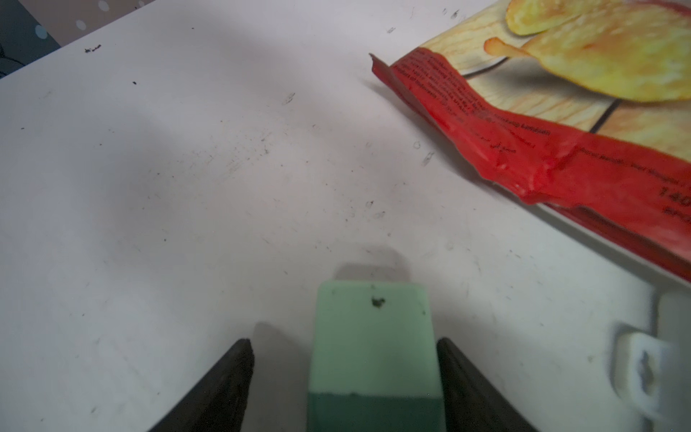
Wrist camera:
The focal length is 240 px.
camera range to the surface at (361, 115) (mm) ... 157
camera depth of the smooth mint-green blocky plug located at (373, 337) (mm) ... 78
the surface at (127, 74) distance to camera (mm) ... 177
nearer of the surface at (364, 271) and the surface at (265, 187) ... surface at (364, 271)
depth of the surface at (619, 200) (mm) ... 90
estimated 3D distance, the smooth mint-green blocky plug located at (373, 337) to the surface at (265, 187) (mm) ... 92
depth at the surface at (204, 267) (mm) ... 115
